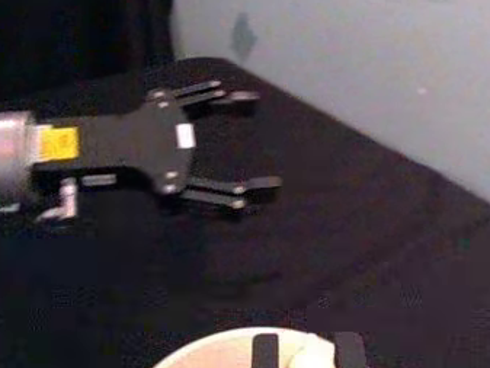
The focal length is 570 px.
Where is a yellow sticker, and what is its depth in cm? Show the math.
Position in the image: (58, 143)
Opposite edges: (39, 144), (77, 144)
Apparent size = 77 - 39 = 38 px
Real size ~ 2.2 cm
Depth = focal length * real size / apparent size = 570 * 2.2 / 38 = 33.0 cm
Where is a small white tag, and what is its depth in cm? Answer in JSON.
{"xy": [185, 131], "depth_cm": 37.0}
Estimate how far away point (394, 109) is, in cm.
61.4
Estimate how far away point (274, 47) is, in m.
0.767
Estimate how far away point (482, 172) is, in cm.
54.2
